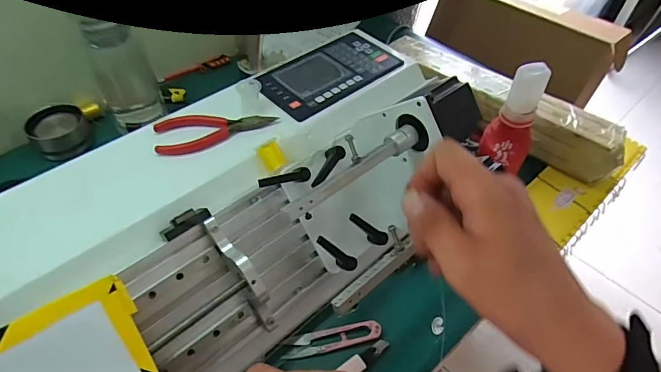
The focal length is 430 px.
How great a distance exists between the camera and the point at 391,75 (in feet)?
1.709

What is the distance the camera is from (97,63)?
565 millimetres

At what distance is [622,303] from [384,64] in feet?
3.935

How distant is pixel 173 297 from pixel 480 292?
0.808 feet

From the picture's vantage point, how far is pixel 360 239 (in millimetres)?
452

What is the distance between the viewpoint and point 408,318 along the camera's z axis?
0.472 m

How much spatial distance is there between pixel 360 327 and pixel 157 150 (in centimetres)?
27.3

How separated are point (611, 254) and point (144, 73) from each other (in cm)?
166.4

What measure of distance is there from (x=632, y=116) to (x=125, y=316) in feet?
8.514

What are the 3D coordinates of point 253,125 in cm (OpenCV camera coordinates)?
(-8.0, -6.3, 44.6)

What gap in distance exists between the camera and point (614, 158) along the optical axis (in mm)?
538

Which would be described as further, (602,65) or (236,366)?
(602,65)

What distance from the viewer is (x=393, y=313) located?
1.581ft

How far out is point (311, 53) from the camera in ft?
1.799

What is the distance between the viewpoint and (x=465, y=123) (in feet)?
1.238

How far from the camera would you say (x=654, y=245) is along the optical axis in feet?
5.062

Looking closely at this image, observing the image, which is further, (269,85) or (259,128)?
(269,85)

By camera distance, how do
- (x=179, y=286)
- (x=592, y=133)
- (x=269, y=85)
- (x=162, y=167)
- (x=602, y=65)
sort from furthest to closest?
1. (x=602, y=65)
2. (x=592, y=133)
3. (x=269, y=85)
4. (x=162, y=167)
5. (x=179, y=286)

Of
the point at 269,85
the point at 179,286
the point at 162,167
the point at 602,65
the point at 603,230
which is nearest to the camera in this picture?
the point at 179,286

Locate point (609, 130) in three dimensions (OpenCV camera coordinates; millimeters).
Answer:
(366, -72, 561)

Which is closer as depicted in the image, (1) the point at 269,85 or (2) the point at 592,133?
(1) the point at 269,85

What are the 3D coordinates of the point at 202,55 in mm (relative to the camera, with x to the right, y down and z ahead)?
(-235, -239, 782)

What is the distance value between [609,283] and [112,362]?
140.0cm
